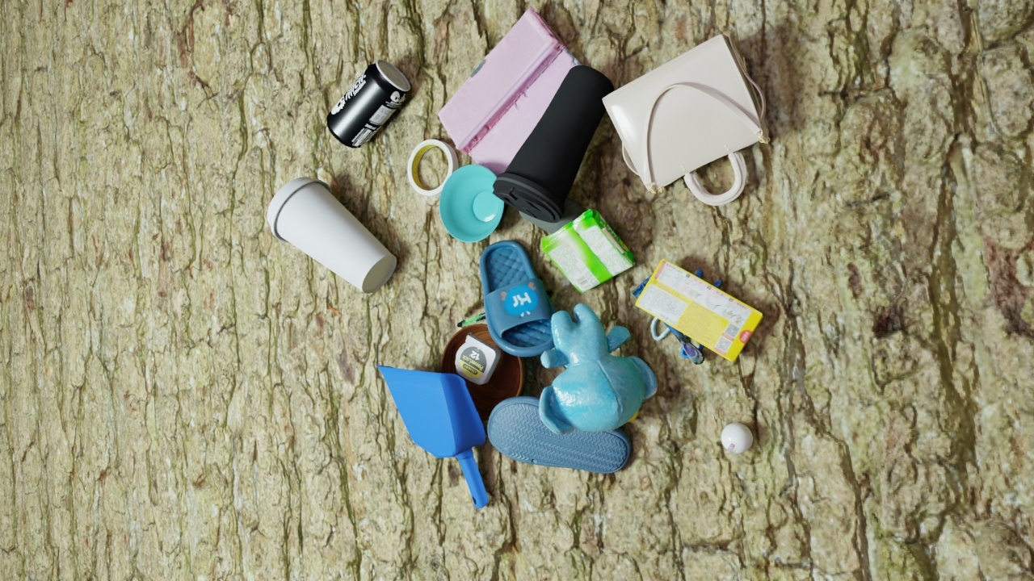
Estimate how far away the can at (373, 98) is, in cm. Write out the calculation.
Edge pixels: (399, 69), (339, 141)
Real size across the view ≈ 16.1 cm
Size in the image = √((399 − 339)² + (141 − 69)²) = 94 px
Focal length ≈ 740 px
Depth = focal length × real size / size in the image = 740 × 16.1 / 94 = 126.7 cm
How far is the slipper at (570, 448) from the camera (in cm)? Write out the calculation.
Edge pixels: (490, 413), (627, 463)
Real size across the view ≈ 21.3 cm
Size in the image = √((627 − 490)² + (463 − 413)²) = 146 px
Depth = focal length × real size / size in the image = 740 × 21.3 / 146 = 108.0 cm
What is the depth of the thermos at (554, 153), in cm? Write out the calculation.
Edge pixels: (593, 68), (521, 212)
Real size across the view ≈ 22.7 cm
Size in the image = √((593 − 521)² + (212 − 68)²) = 161 px
Depth = focal length × real size / size in the image = 740 × 22.7 / 161 = 104.3 cm
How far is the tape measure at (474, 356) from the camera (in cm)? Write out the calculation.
Edge pixels: (457, 350), (494, 371)
Real size across the view ≈ 6.4 cm
Size in the image = √((494 − 457)² + (371 − 350)²) = 43 px
Depth = focal length × real size / size in the image = 740 × 6.4 / 43 = 110.1 cm
